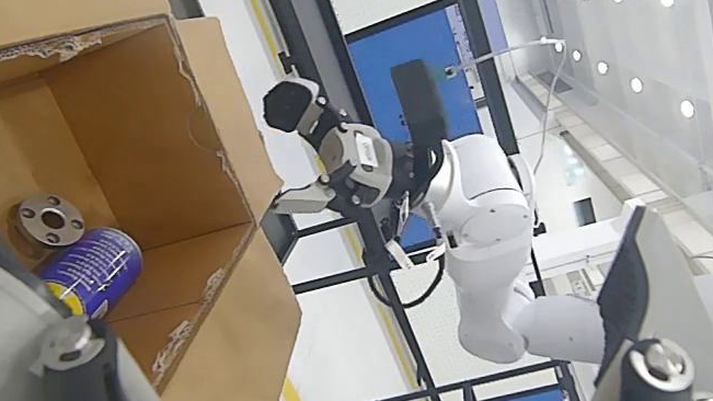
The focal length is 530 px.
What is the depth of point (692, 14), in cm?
504.4
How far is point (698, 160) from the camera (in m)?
5.69
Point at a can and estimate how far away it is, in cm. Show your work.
Pixel: (99, 267)
Opposite edges: (71, 245), (121, 295)
Size in the image = sqrt((121 - 71)^2 + (295 - 245)^2) = 71 px
Real size ≈ 6.1 cm
Distance from the camera = focal length * real size / size in the image = 530 * 6.1 / 71 = 45.5 cm
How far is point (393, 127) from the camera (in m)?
3.19
